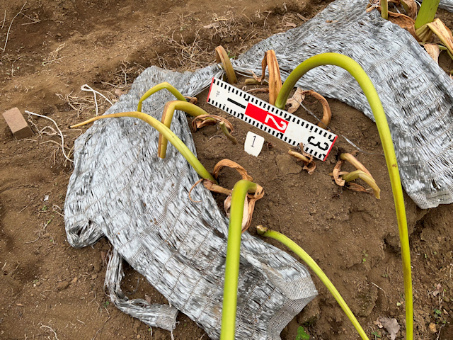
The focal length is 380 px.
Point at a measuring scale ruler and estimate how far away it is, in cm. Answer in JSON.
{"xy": [271, 119], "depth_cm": 85.3}
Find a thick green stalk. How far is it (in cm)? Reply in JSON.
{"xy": [165, 134], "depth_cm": 76.0}
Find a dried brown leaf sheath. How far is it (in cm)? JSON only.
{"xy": [272, 75], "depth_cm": 88.5}
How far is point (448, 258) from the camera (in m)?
0.935
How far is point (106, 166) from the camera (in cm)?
94.3
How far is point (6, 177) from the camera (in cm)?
114.2
